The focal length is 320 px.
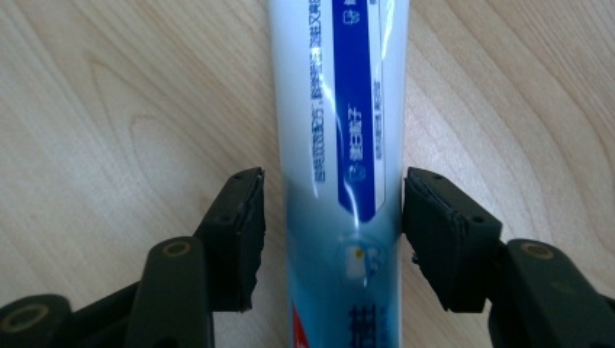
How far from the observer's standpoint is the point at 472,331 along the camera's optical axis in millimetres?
125

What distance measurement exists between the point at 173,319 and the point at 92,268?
10.8 cm

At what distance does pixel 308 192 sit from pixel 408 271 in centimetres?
6.8

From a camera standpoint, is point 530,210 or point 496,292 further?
point 530,210

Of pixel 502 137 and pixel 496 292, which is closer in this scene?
pixel 496 292

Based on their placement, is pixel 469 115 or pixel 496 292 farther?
pixel 469 115

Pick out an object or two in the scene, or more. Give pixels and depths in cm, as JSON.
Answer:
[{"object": "toothpaste tube", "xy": [337, 145], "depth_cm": 9.4}]

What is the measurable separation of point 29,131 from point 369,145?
137 millimetres

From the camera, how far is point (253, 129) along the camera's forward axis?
0.406ft

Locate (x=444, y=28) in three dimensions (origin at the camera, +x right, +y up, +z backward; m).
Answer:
(0.052, 0.055, -0.118)

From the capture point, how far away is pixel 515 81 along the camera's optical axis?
118 mm

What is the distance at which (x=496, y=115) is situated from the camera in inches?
4.69

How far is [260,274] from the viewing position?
12.7 cm

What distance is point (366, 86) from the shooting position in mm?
94

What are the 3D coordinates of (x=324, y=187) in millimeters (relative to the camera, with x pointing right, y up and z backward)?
(4, -4, -82)

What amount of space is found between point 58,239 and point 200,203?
2.49 inches

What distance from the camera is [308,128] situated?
0.290ft

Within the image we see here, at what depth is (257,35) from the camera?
0.399 feet
